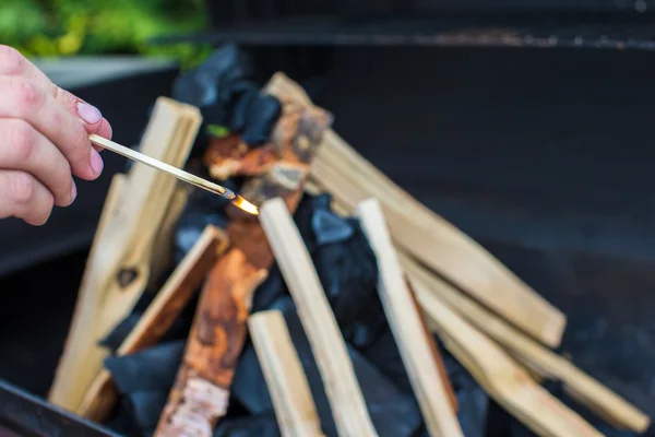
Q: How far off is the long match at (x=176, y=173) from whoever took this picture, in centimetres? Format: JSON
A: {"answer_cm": 35.3}
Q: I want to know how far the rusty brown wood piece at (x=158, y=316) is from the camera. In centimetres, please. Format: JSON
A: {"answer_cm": 52.7}
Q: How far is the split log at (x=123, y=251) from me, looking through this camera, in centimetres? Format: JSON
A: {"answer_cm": 56.3}
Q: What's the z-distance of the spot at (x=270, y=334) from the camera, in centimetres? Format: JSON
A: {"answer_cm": 49.0}
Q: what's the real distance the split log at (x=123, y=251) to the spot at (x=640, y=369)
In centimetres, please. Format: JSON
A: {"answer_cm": 34.8}
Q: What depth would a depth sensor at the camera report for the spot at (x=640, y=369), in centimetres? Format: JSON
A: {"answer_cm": 65.2}
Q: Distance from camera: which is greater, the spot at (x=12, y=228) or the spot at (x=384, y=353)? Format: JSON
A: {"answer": "spot at (x=12, y=228)"}
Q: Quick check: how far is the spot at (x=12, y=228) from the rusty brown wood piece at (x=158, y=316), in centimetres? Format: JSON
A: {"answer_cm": 24.1}
